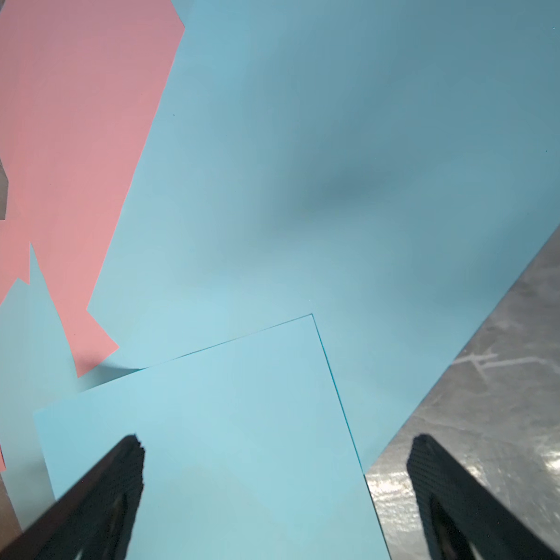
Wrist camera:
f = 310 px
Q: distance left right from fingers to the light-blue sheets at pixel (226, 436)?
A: It comes to 32 millimeters left.
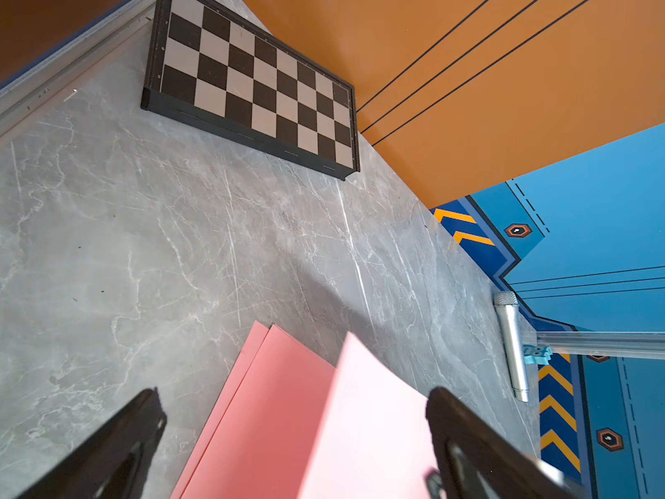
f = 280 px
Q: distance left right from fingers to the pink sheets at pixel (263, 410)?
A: It comes to 37 millimeters left.
